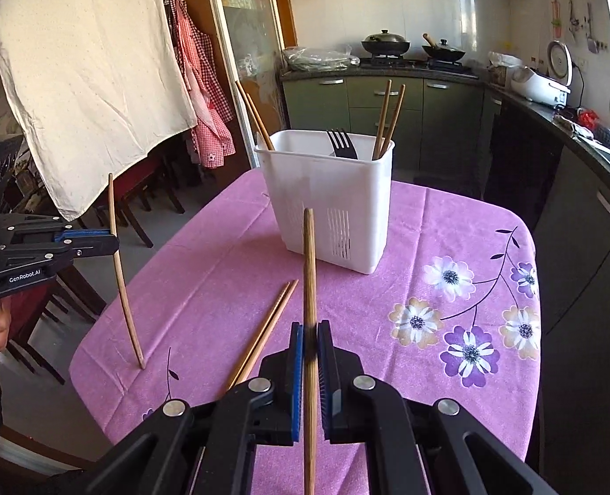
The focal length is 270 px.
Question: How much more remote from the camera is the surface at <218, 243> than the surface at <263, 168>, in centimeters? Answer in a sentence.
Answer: The gap is 13.2 cm.

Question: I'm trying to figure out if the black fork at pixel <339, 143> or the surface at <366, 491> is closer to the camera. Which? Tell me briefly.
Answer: The surface at <366, 491>, I think.

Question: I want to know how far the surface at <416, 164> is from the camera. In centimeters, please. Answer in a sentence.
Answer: It's about 171.4 cm away.

